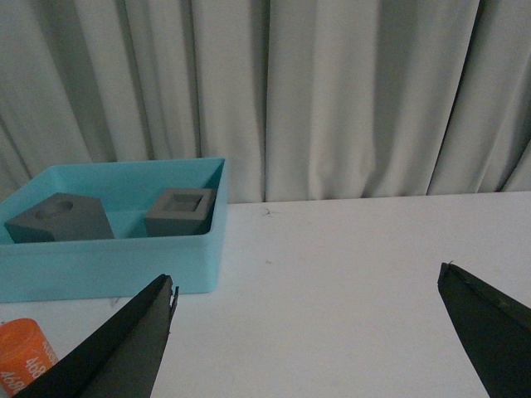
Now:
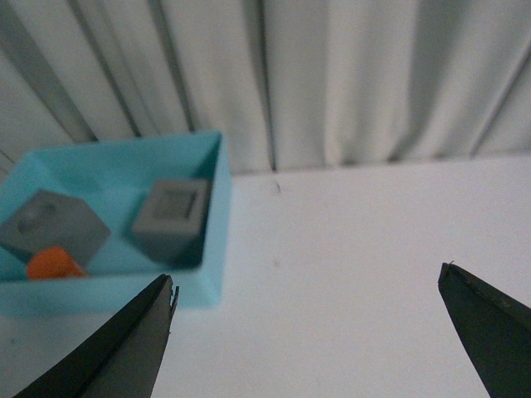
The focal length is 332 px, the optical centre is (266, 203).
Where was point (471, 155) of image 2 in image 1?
[425, 193]
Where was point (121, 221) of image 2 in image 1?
[123, 232]
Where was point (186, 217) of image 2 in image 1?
[193, 211]
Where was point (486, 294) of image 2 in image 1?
on the gripper
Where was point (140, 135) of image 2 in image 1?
[155, 159]
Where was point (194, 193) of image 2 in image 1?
[200, 197]
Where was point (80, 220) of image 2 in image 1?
[94, 215]
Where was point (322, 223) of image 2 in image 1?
[307, 236]
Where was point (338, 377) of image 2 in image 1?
[329, 344]
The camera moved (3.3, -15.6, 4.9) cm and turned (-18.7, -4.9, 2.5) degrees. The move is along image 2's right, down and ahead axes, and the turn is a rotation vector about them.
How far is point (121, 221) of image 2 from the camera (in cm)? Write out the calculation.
In image 1: (123, 232)
Lens distortion: small
Without the rotation = (123, 232) rotated by (18.7, 4.9, -2.5) degrees = (152, 128)
Shift in y = 128 - 221 = -93 px
Pixels from centre = 128 - 203 = -75 px
Depth = (focal length × move down - pixels from centre × move ahead) / shift = (332 × (-15.6) - (-75) × 4.9) / (-93) = (-5179.2 - (-367.5)) / (-93) = -4811.7 / (-93) = 51.7 cm
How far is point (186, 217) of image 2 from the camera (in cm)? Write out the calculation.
In image 1: (193, 211)
Lens distortion: small
Without the rotation = (193, 211) rotated by (18.7, 4.9, -2.5) degrees = (218, 103)
Shift in y = 103 - 217 = -114 px
Pixels from centre = 103 - 203 = -100 px
Depth = (focal length × move down - pixels from centre × move ahead) / shift = (332 × (-15.6) - (-100) × 4.9) / (-114) = (-5179.2 - (-490)) / (-114) = -4689.2 / (-114) = 41.1 cm
